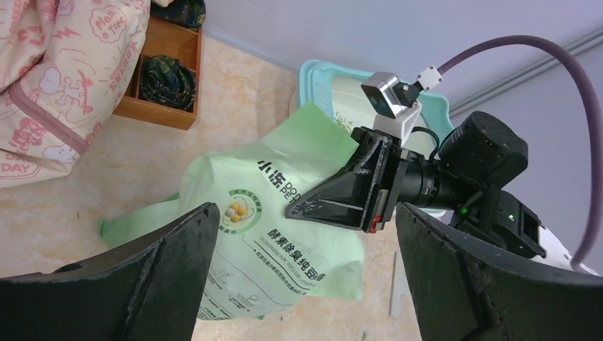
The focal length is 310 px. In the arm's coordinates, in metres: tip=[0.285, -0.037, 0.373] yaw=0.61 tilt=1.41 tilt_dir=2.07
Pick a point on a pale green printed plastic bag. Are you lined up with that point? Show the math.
Pale green printed plastic bag: pixel (283, 258)
Spot straight below the gripper: (153, 292)
Error right in the image: about 0.087 m
Error up in the image: about 0.020 m
Image right, in the arm's axes = (cos(yaw), sin(yaw)) = (cos(0.61), sin(0.61)) = (0.820, 0.573)
Image up, in the arm's axes = (-sin(yaw), cos(yaw)) = (-0.573, 0.820)
Move = error right * image right + error up * image up = 0.087 * (0.820, 0.573) + 0.020 * (-0.573, 0.820) = (0.060, 0.066) m
Target = tip + move = (0.285, -0.037) + (0.060, 0.066) = (0.345, 0.029) m
Distance to move = sqrt(0.060^2 + 0.066^2) = 0.089 m
Lined up (within 0.02 m)? 0.089 >= 0.02, so no
